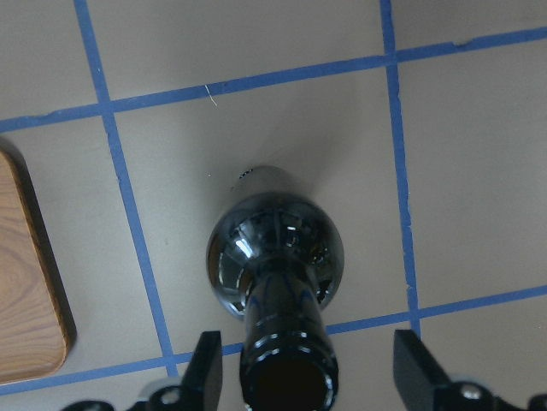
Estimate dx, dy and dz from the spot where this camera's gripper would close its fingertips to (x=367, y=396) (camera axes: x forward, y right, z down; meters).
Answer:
(0.243, 0.080, 0.137)

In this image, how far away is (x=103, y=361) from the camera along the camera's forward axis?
1.242 feet

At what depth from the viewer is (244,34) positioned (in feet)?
1.053

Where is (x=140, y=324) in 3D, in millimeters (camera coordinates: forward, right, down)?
(372, -129, 112)

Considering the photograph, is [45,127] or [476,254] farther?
[476,254]

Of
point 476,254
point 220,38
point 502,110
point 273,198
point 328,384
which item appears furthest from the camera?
point 476,254

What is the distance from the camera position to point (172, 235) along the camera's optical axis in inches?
13.98

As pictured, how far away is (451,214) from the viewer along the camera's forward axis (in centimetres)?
36.5

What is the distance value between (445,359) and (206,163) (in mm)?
306

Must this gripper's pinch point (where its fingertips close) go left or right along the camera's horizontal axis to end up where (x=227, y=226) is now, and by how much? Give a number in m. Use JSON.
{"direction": "left", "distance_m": 0.037}

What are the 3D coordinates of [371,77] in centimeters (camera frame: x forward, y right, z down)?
(33.4, 7.9, -10.7)

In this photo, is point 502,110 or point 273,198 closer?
point 273,198

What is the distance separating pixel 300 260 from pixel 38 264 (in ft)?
0.917

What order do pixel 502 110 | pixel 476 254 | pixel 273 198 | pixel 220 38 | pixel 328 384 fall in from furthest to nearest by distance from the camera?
1. pixel 476 254
2. pixel 502 110
3. pixel 220 38
4. pixel 273 198
5. pixel 328 384

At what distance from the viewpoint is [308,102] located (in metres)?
0.336

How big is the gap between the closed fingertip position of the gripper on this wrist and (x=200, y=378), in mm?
54

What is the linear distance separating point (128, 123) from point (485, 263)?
1.150ft

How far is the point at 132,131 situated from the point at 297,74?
14.7 centimetres

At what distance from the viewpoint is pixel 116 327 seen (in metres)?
0.372

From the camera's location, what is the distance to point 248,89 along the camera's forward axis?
331mm

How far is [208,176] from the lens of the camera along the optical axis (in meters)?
0.345

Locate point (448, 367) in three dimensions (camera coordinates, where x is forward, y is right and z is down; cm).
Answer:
(40.1, 17.4, 16.6)

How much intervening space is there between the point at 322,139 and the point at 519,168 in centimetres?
18.3

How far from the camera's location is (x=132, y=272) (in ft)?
1.183

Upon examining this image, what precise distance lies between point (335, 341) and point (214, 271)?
0.233m

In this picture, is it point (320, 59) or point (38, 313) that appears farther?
point (38, 313)

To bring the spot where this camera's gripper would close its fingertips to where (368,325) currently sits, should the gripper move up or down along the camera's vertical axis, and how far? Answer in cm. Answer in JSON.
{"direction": "down", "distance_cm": 6.0}
